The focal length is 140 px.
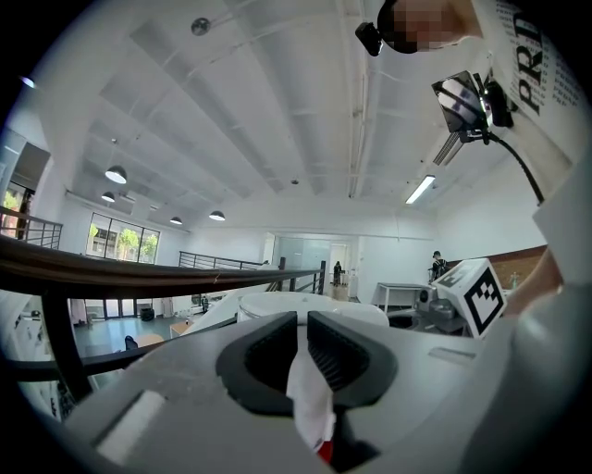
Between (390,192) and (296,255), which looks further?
(296,255)

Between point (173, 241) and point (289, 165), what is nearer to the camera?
point (289, 165)

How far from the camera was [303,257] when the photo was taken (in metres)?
6.23

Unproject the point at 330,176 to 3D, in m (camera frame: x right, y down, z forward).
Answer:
(0.857, -1.742, 3.569)

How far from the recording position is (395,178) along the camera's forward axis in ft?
9.87

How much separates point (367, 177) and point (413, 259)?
9.267ft

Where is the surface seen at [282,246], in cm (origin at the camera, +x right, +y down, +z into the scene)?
(-78.9, 32.0, 653.0)

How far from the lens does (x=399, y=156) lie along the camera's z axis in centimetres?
232.6

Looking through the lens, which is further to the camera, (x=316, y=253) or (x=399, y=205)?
(x=316, y=253)

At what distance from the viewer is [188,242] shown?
602.2 centimetres

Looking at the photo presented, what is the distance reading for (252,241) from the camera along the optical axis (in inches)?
200.68

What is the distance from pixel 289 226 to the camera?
15.550 ft

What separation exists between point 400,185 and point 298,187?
10.236 feet

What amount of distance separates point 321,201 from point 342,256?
8.571ft

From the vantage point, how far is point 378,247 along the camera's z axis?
3926 millimetres

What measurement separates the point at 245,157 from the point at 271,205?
207.0cm

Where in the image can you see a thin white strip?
(310, 399)

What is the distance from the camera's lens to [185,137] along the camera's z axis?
7.797 ft
